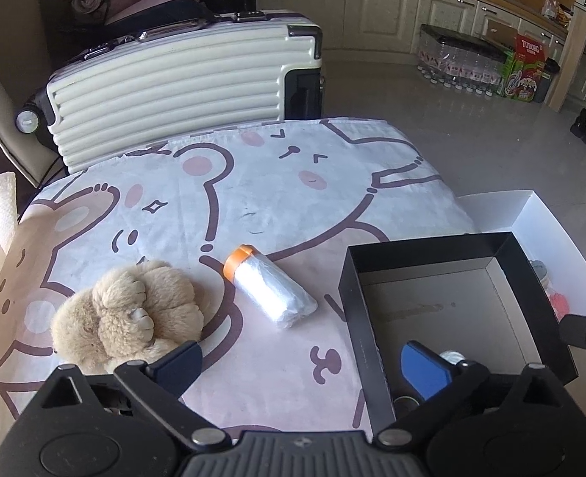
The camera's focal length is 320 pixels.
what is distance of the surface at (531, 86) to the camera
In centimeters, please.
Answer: Close to 117.1 centimeters.
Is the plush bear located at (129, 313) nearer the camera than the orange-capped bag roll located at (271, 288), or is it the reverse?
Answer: The plush bear.
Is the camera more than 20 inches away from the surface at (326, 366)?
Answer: no
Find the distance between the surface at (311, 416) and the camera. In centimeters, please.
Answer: Roughly 24.0 centimeters from the viewpoint.
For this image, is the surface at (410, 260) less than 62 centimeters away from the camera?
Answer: yes
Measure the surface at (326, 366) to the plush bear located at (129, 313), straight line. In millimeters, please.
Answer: approx 181 millimeters
